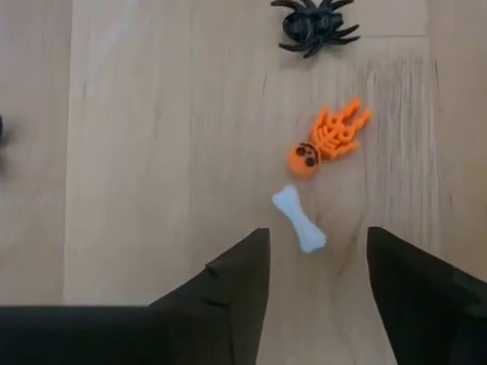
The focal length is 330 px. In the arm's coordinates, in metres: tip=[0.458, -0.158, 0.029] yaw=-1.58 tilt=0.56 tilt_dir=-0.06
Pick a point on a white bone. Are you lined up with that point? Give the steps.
White bone: pixel (310, 234)
Where the gripper would land: (312, 241)
Gap right in the picture ≈ -0.001 m
Gap up in the picture ≈ 0.003 m
Picture right, in the arm's axes = (cos(yaw), sin(yaw)) = (cos(-1.58), sin(-1.58)) = (-0.009, -1.000)
Picture up, in the arm's axes = (-sin(yaw), cos(yaw)) = (1.000, -0.009)
Move = gap right × picture right + gap up × picture up = -0.001 × (-0.009, -1.000) + 0.003 × (1.000, -0.009) = (0.003, 0.001) m
Goal = tip + move = (0.458, -0.158) + (0.003, 0.001) = (0.461, -0.157) m
Distance to move = √(0.003² + 0.001²) = 0.003 m
Lined up (within 0.02 m)? 0.003 < 0.02, so yes
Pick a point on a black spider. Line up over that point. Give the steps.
Black spider: pixel (310, 25)
Where the gripper would land: (312, 241)
Gap right in the picture ≈ -0.001 m
Gap up in the picture ≈ 0.083 m
Picture right, in the arm's axes = (cos(yaw), sin(yaw)) = (cos(-1.58), sin(-1.58)) = (-0.009, -1.000)
Picture up, in the arm's axes = (-sin(yaw), cos(yaw)) = (1.000, -0.009)
Move = gap right × picture right + gap up × picture up = -0.001 × (-0.009, -1.000) + 0.083 × (1.000, -0.009) = (0.083, 0.000) m
Goal = tip + move = (0.458, -0.158) + (0.083, 0.000) = (0.541, -0.158) m
Distance to move = √(0.083² + 0.000²) = 0.083 m
Already lined up (within 0.02 m)? 0.083 ≥ 0.02, so no
